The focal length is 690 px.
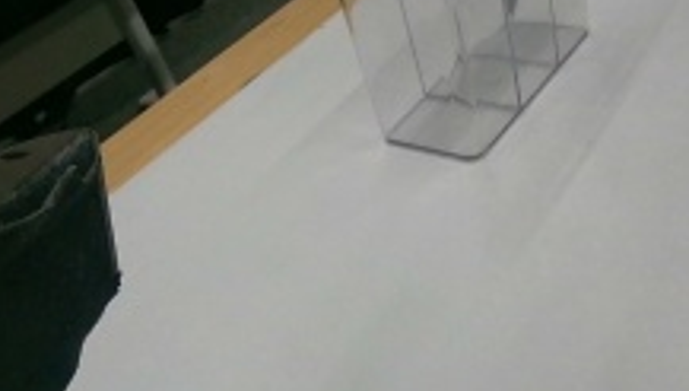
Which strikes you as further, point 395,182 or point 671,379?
point 395,182

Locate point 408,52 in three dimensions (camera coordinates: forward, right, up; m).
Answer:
(0.305, 0.029, 0.063)

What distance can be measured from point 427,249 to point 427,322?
0.040 m

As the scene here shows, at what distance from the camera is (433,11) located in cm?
28.0

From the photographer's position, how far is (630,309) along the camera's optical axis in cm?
23.2

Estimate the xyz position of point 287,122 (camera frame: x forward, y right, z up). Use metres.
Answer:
(0.405, -0.033, 0.043)

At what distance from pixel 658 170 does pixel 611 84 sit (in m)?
0.074

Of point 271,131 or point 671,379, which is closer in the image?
point 671,379

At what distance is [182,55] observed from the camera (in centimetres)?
229.4

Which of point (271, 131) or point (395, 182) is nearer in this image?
point (395, 182)

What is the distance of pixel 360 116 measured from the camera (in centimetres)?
38.8

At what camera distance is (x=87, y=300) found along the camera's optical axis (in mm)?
87

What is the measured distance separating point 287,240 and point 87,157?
0.232 metres

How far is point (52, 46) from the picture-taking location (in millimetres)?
1718

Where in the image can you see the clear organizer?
(468, 7)

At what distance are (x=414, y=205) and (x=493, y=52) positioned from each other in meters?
0.077

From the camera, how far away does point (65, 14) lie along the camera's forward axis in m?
1.731

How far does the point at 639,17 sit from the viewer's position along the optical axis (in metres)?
0.381
